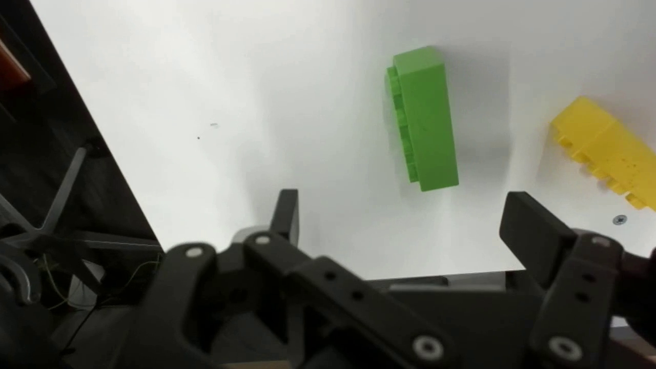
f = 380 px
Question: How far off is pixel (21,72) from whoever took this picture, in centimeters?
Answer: ~61.5 centimeters

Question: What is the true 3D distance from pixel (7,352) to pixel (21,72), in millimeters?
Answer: ~592 millimeters

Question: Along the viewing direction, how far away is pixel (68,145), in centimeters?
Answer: ~109.5 centimeters

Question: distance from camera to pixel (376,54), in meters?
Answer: ~0.188 meters

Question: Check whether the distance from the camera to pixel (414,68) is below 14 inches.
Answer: yes

